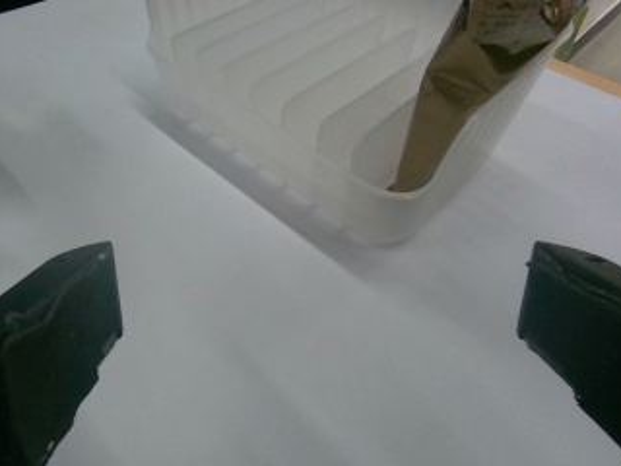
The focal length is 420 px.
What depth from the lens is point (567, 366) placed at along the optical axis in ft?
0.264

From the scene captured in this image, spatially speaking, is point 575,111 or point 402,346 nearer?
point 402,346

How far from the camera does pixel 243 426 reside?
0.598 feet

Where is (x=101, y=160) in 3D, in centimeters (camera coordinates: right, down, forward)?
(-14.6, -5.1, 28.5)

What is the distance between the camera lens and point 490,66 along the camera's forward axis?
178 millimetres

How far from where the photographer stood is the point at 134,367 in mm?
197

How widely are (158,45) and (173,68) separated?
0.025m

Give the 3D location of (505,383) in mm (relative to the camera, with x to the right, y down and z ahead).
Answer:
(89, 69, 200)

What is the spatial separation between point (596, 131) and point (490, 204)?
12.5 centimetres

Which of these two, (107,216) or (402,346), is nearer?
(402,346)

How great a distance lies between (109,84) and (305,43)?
0.556ft

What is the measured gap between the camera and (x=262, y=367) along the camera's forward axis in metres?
0.199

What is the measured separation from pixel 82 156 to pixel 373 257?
0.697ft

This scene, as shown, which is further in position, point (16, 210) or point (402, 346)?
point (16, 210)

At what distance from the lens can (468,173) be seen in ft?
0.884

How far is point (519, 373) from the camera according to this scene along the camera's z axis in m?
0.203

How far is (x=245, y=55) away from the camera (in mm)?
257
